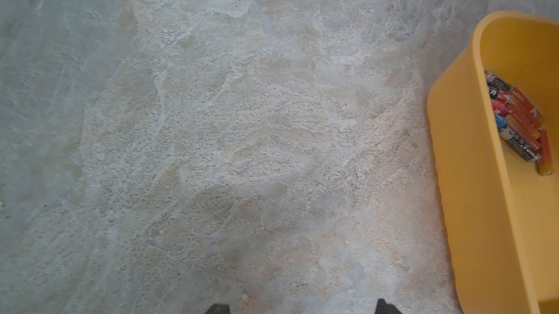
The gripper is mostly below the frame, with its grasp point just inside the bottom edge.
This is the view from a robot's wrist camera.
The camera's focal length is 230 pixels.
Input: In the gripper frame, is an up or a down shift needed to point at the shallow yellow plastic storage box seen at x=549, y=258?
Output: It's down in the gripper's frame.
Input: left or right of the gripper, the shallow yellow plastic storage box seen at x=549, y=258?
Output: Should be right.
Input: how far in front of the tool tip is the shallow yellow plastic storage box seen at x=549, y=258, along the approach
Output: I'd say 0.092 m.
